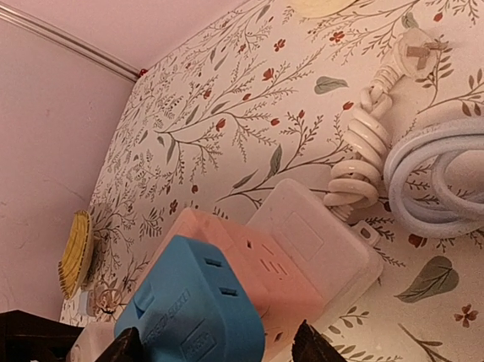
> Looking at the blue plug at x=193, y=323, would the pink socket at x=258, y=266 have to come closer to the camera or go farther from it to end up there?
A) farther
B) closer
B)
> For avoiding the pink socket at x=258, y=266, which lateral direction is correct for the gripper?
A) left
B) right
A)
